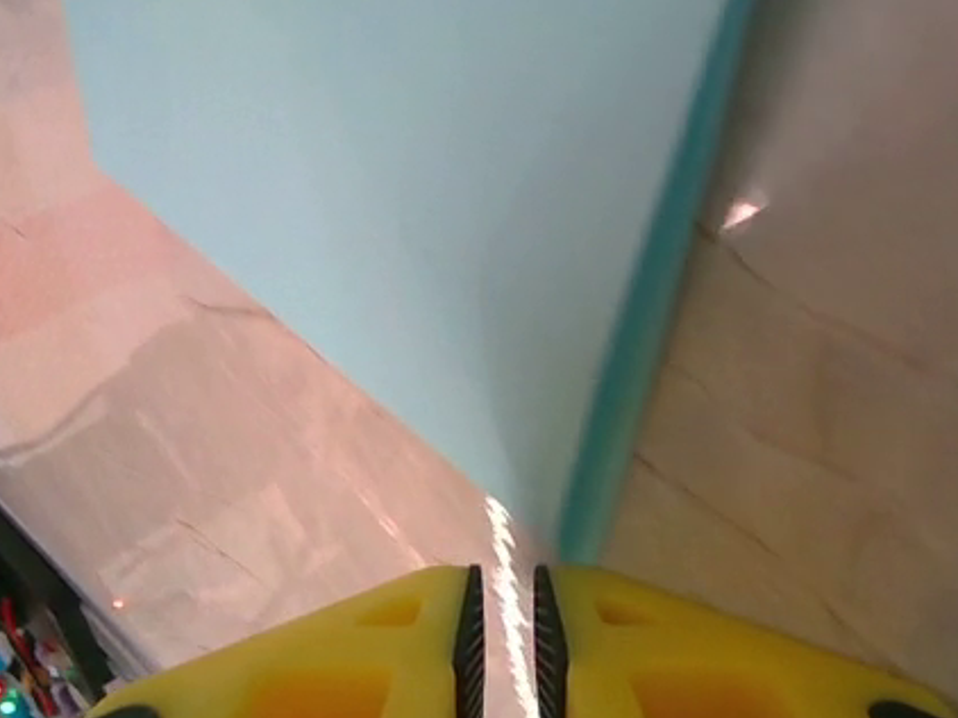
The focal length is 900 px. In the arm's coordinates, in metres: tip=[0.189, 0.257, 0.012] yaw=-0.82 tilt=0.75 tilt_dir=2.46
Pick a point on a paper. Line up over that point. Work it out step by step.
Paper: pixel (416, 67)
Going straight down, the gripper lands at: (540, 581)
Gap right in the picture ≈ -0.013 m
Gap up in the picture ≈ 0.055 m
Picture right, in the arm's axes = (cos(yaw), sin(yaw)) = (cos(-0.82), sin(-0.82)) = (0.682, -0.731)
Picture up, in the arm's axes = (-sin(yaw), cos(yaw)) = (0.731, 0.682)
Move = gap right × picture right + gap up × picture up = -0.013 × (0.682, -0.731) + 0.055 × (0.731, 0.682) = (0.031, 0.047) m
Target = tip + move = (0.189, 0.257) + (0.031, 0.047) = (0.220, 0.304) m
Distance to move = √(0.031² + 0.047²) = 0.056 m
Lined up to begin with (within 0.02 m)? 0.056 ≥ 0.02, so no
